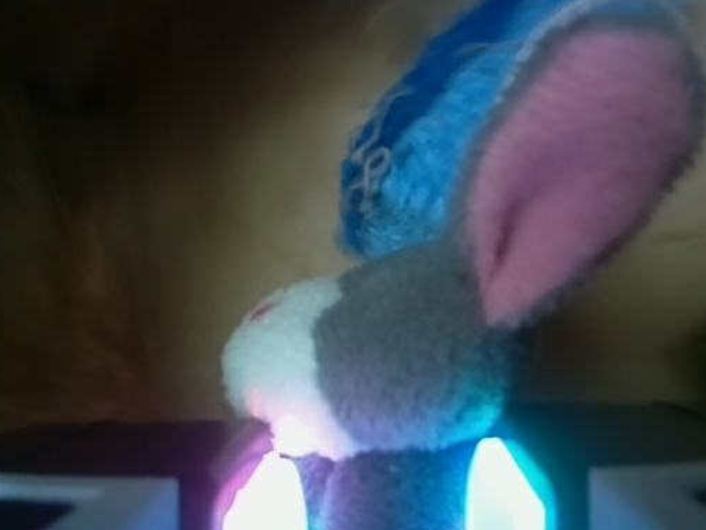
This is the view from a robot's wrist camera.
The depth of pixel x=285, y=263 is 123 millimetres.
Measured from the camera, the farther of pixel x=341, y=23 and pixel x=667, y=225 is pixel x=341, y=23.
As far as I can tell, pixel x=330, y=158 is 116 millimetres from the camera.
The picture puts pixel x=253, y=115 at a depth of 122 millimetres.
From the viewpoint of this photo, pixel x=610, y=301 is 95 millimetres away.
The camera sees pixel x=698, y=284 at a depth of 88 millimetres.
